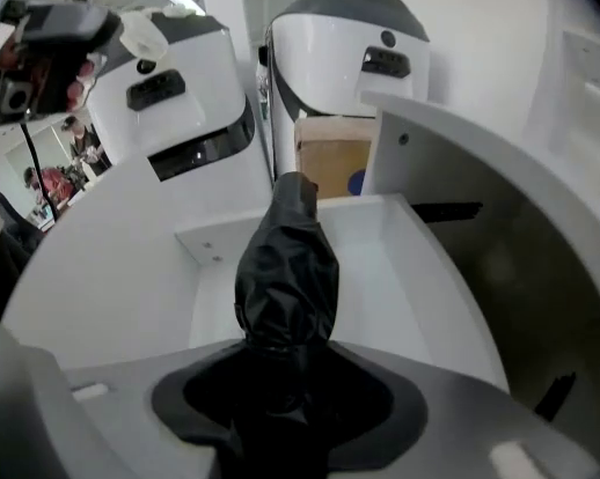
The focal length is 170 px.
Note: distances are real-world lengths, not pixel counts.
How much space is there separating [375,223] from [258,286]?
207 millimetres

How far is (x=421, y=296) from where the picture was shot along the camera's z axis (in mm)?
181

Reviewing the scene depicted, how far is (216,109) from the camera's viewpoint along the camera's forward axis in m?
0.419

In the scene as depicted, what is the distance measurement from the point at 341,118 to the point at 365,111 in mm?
196

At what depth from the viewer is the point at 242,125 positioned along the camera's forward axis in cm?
49.9

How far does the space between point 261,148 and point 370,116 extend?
388 millimetres

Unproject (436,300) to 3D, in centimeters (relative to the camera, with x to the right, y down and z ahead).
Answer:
(15.0, 6.3, 15.9)

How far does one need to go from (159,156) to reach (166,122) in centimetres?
10.2

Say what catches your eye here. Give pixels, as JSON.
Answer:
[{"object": "drawer", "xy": [404, 296]}]

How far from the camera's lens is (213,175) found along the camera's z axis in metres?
0.522

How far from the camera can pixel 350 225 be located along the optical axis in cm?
23.9

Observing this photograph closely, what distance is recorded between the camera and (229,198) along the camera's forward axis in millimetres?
608

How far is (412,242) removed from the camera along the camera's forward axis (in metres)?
0.197

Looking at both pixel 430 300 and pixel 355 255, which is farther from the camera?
pixel 355 255

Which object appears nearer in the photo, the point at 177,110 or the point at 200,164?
the point at 177,110

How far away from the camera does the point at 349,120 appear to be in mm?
358

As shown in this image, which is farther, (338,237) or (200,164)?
(200,164)

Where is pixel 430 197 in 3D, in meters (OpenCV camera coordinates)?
(0.212, -0.072, 0.250)
